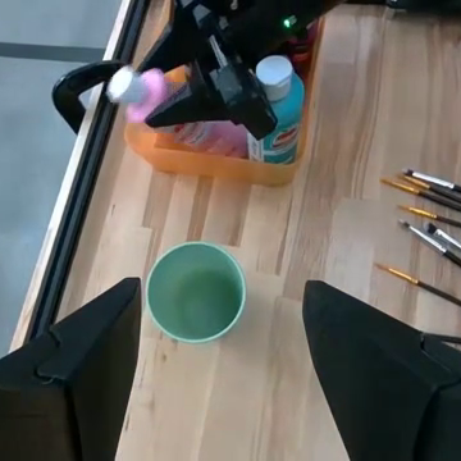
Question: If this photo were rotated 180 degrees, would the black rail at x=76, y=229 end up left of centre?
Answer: No

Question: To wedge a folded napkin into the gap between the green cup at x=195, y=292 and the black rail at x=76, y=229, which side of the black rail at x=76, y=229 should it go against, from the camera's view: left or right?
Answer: Right

